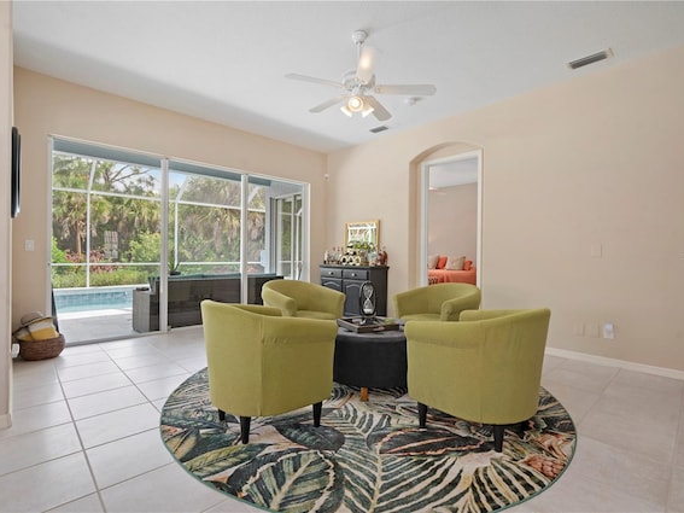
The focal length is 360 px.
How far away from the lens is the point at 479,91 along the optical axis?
4318 mm

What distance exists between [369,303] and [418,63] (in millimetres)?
2467

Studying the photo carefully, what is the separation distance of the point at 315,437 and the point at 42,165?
427 centimetres

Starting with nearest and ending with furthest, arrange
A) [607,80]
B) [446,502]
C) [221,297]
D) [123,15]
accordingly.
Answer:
[446,502]
[123,15]
[607,80]
[221,297]

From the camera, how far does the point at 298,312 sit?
4.20m

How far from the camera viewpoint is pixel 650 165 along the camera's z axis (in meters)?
3.57

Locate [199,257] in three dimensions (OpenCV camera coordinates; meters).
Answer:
(-2.15, 0.02, 5.44)

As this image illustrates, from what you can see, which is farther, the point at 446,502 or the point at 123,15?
the point at 123,15

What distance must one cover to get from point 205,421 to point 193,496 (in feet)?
2.56

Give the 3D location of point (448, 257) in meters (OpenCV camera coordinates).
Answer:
(2.78, 0.03, 9.48)

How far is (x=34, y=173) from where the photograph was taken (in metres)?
4.02

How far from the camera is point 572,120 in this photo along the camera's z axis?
4.03 metres

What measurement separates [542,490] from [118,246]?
16.7ft

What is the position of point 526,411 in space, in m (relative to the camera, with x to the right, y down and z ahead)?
(1.11, 0.93, 2.17)

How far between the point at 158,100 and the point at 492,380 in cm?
494

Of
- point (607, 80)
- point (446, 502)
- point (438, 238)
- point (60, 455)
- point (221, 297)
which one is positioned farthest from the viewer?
point (438, 238)

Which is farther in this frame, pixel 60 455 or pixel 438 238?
pixel 438 238

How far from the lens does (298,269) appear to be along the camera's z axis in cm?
684

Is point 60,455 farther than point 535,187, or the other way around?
point 535,187

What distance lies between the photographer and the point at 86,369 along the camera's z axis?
3.48m

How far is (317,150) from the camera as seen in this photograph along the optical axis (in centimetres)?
681

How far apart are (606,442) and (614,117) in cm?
324

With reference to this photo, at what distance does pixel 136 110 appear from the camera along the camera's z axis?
15.4 ft
